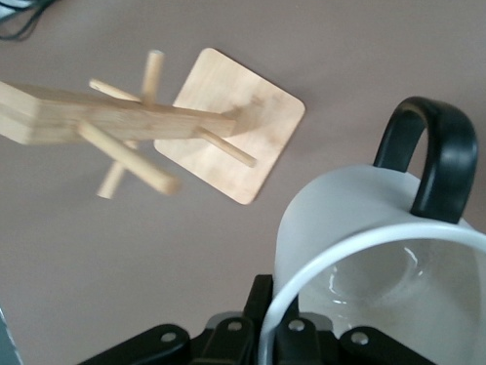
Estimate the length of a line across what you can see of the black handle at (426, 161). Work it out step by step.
Real size ≈ 3.7 cm
Edge pixels: (411, 211), (444, 102)
Size in pixels = √((444 - 411)² + (211 - 102)²) = 114 px
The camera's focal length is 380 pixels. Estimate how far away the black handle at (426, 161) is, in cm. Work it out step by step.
Depth = focal length · real size / size in pixels = 380 · 3.7 / 114 = 12.3 cm
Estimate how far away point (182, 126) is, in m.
0.352
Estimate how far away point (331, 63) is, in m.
0.495
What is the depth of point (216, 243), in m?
0.538
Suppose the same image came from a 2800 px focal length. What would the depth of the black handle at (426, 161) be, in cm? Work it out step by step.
Depth = focal length · real size / size in pixels = 2800 · 3.7 / 114 = 90.9 cm
